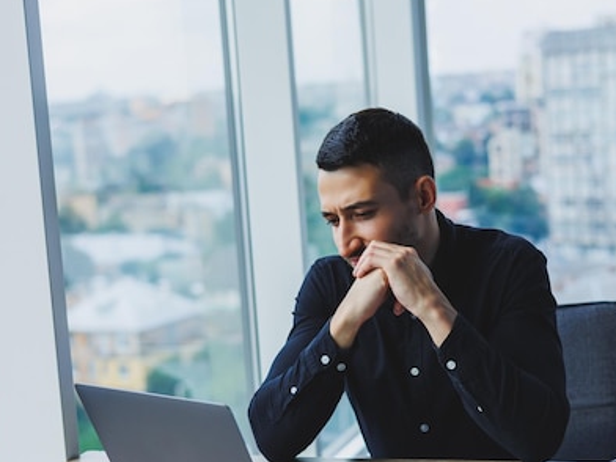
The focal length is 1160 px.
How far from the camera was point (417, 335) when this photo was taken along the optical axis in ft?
7.57

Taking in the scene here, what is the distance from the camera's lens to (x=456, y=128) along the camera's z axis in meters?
4.95

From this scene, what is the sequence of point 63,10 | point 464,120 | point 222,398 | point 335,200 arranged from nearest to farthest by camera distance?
point 335,200, point 63,10, point 222,398, point 464,120

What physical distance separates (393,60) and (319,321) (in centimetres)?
228

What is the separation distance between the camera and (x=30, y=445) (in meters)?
2.41

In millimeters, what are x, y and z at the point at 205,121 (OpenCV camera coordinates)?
(-312, -331, 3537)

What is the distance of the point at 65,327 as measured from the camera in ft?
7.82

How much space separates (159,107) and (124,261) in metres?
0.47

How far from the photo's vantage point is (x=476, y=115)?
5026mm

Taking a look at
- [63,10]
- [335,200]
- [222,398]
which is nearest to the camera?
[335,200]

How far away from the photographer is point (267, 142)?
359cm

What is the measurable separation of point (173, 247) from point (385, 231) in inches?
48.9

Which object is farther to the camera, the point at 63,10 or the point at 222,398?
the point at 222,398

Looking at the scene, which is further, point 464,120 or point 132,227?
point 464,120

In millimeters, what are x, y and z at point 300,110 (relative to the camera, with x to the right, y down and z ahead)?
(-24, -411, 3988)

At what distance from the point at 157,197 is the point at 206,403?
165 centimetres

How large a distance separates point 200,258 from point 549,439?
1663 millimetres

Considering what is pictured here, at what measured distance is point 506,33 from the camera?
512cm

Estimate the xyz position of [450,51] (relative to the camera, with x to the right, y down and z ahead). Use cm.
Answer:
(61, -77, 497)

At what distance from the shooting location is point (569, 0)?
17.2 feet

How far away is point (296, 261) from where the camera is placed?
3627 millimetres

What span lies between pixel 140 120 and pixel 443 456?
1417mm

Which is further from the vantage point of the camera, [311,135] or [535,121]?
[535,121]
